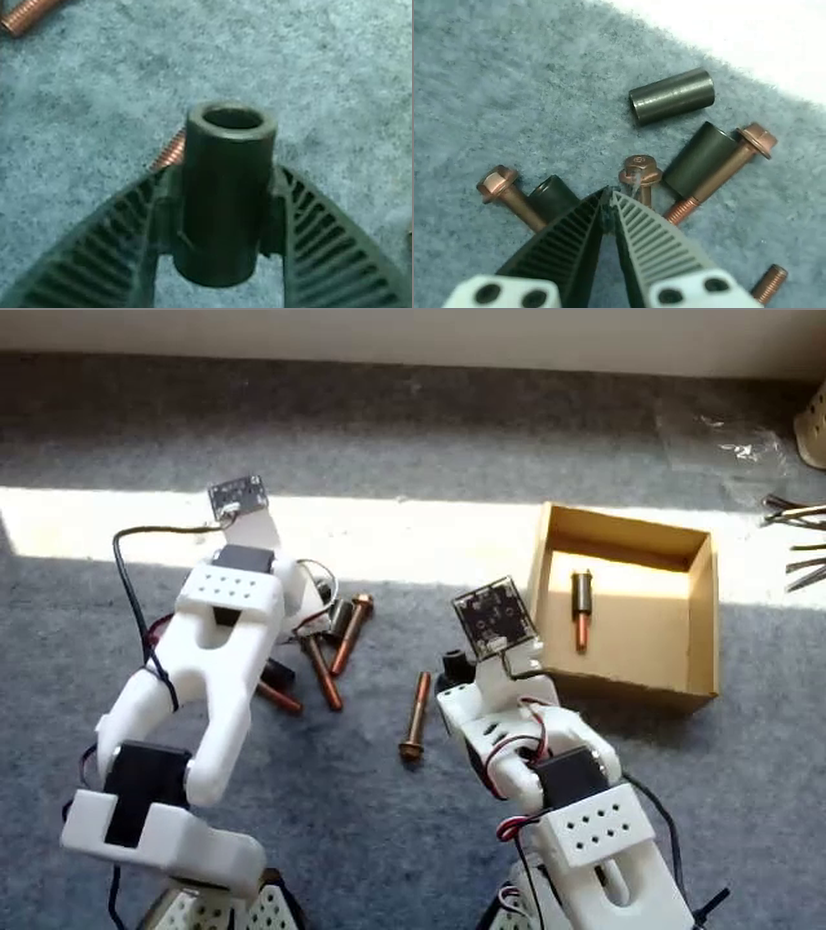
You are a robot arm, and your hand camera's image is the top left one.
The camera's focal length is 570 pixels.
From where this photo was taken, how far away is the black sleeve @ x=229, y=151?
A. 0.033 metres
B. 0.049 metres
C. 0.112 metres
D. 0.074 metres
C.
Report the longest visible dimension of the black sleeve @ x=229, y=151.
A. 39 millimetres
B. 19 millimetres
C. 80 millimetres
A.
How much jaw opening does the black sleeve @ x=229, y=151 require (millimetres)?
19 millimetres.
